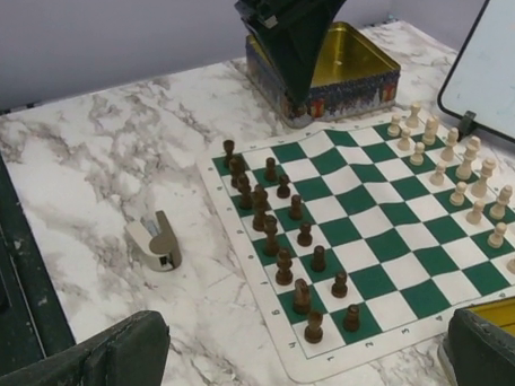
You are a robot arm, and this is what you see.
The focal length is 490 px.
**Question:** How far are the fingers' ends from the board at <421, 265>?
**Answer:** Around 36 centimetres, I'd say.

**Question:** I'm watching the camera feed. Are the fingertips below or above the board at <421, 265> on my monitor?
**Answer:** The fingertips appear below the board at <421, 265> in the photo.

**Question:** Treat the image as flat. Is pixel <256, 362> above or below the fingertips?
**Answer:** In the image, pixel <256, 362> is below the fingertips.

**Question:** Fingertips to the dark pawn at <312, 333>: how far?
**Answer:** 28 centimetres away.

